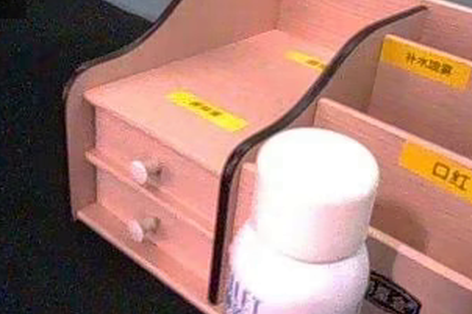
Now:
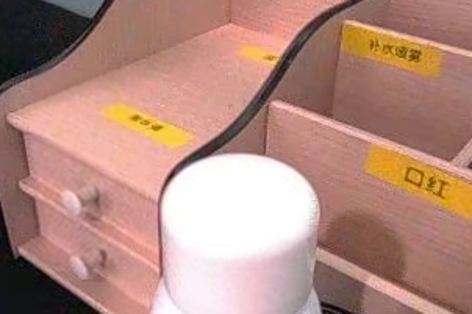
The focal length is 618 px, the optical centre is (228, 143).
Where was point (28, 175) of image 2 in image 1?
[95, 147]
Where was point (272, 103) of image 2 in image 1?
[321, 100]
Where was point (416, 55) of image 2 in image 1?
[447, 69]
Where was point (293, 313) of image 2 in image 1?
[351, 253]
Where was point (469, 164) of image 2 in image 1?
out of view
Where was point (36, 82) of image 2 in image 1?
[112, 65]
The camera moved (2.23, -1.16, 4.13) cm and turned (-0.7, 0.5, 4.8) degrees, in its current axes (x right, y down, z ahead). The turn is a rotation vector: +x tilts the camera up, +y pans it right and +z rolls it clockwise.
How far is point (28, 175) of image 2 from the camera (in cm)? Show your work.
Same point in image 1: (95, 147)
Lens distortion: small
Without the rotation = (95, 147) rotated by (0.7, -0.5, -4.8) degrees = (90, 151)
Disparity in x = 90 - 28 = 62 px
Pixels from centre = 90 - 228 = -138 px
Depth = (focal length * move right - pixels from centre * move ahead) / disparity = (618 * 2.23 - (-138) * 4.13) / 62 = (1378.14 - (-569.94)) / 62 = 1948.08 / 62 = 31.4 cm
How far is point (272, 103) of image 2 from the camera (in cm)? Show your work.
Same point in image 1: (321, 100)
Lens distortion: small
Without the rotation = (321, 100) rotated by (0.7, -0.5, -4.8) degrees = (311, 85)
Disparity in x = 311 - 272 = 39 px
Pixels from centre = 311 - 228 = 83 px
Depth = (focal length * move right - pixels from centre * move ahead) / disparity = (618 * 2.23 - 83 * 4.13) / 39 = (1378.14 - 342.79) / 39 = 1035.35 / 39 = 26.5 cm
